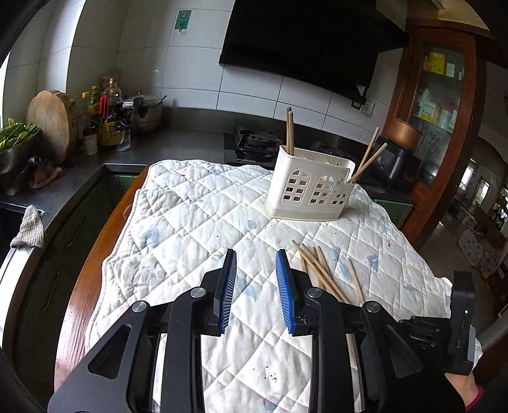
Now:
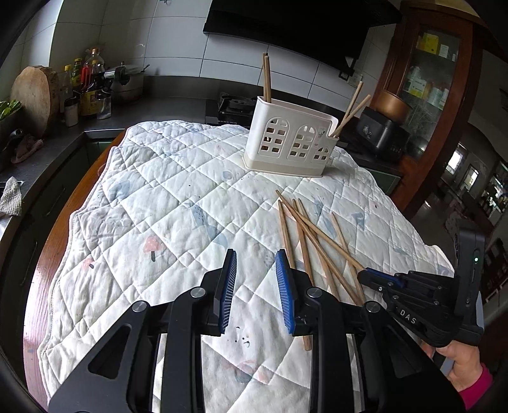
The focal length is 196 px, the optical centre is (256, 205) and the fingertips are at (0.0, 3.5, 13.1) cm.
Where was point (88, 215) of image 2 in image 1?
[121, 264]
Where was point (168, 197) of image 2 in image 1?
[198, 248]
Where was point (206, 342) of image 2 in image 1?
[239, 378]
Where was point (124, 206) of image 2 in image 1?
[156, 256]
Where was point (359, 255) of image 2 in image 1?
[372, 297]
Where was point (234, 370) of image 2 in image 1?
[263, 400]
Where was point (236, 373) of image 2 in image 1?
[265, 403]
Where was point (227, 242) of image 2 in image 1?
[256, 294]
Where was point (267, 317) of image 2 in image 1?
[291, 358]
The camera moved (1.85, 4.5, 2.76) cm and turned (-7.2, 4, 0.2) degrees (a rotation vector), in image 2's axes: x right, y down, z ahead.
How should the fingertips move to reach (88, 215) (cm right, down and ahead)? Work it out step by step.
In image 1: (121, 264)
Lens distortion: too large to triangulate
Depth ≈ 20.1 cm
Right of the camera ≈ -23.7 cm
Down from the camera ≈ 1.4 cm
Offset = (right, down, depth) − fingertips = (-23.7, 1.4, 20.1) − (0.0, 3.5, 13.1) = (-23.7, -2.1, 7.0) cm
Would the fingertips close on that exact spot? no
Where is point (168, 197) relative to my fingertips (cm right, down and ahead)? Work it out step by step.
In image 1: (198, 248)
Lens distortion: too large to triangulate
Depth ≈ 28.2 cm
Right of the camera ≈ -13.6 cm
Down from the camera ≈ -1.3 cm
Offset = (right, down, depth) − fingertips = (-13.6, -1.3, 28.2) − (0.0, 3.5, 13.1) = (-13.6, -4.8, 15.1) cm
Would the fingertips close on that exact spot? no
